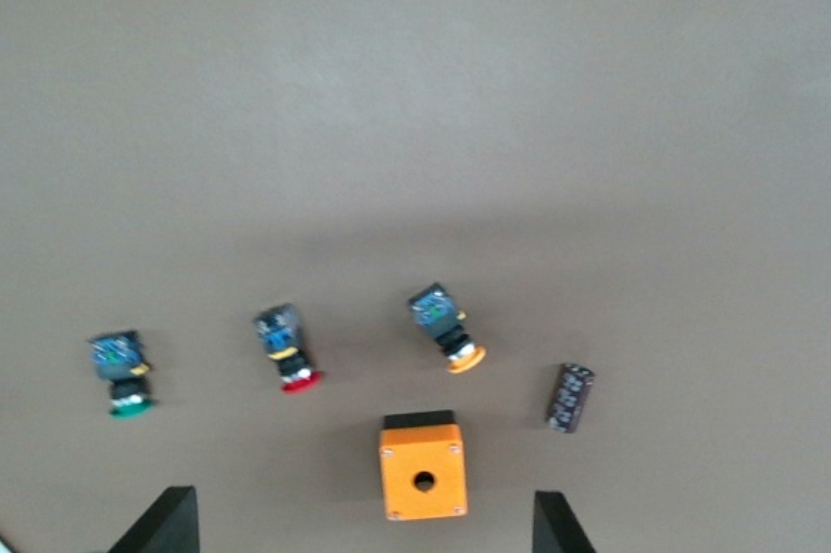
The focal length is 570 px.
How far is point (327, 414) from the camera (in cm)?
56.8
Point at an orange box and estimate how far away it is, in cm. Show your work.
Position in the image: (420, 442)
Edges: (418, 412), (426, 518)
Size in the image = √((426 − 418)² + (518 − 412)²) = 106 px
True size ≈ 9.8 cm
Depth = focal length × true size / size in the image = 570 × 9.8 / 106 = 52.7 cm
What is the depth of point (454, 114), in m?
0.497
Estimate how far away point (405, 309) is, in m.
0.542
